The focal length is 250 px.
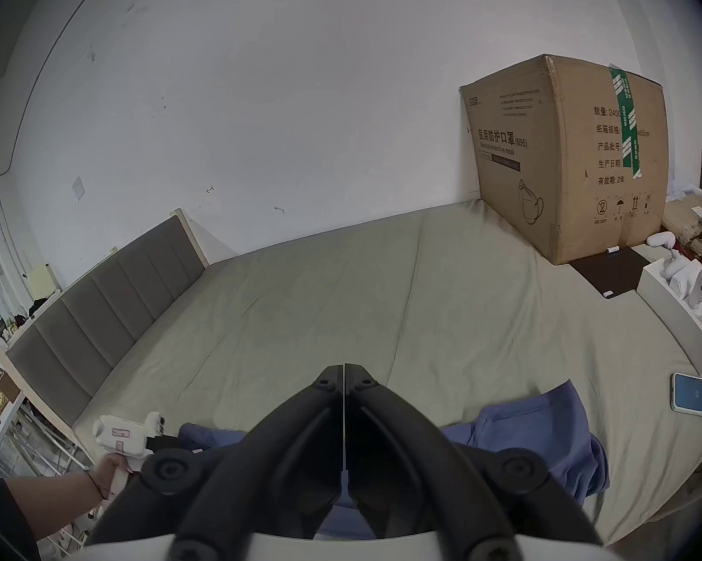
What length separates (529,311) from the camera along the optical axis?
0.423 m

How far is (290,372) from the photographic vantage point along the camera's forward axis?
483 mm

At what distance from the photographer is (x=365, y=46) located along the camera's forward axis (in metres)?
0.700

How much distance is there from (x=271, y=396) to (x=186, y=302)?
2.590 feet

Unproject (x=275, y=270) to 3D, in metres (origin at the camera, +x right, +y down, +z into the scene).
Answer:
(-0.294, -0.039, 0.940)

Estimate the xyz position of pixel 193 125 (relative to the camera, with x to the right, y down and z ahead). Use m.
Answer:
(-0.777, -0.761, 0.903)

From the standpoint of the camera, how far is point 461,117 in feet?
2.719

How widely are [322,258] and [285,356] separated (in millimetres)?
451

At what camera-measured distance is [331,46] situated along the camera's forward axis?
70.5cm

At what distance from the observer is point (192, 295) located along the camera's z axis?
39.48 inches

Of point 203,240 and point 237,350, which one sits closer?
point 237,350

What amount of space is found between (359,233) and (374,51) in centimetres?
78.3

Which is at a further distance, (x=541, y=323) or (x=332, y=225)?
(x=332, y=225)

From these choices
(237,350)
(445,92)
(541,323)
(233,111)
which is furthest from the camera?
(233,111)

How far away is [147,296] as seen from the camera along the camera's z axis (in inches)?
34.76

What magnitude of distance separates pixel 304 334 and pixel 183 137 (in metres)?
1.190

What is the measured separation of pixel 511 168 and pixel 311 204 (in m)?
0.841

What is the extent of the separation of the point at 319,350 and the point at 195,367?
36.4cm

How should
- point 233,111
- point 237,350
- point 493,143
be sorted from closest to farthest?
point 237,350 < point 493,143 < point 233,111

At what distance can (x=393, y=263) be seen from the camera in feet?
2.410

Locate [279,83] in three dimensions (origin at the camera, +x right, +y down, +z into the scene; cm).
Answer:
(-29.6, -83.3, 80.6)

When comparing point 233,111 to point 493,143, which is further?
point 233,111

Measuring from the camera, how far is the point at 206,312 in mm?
809
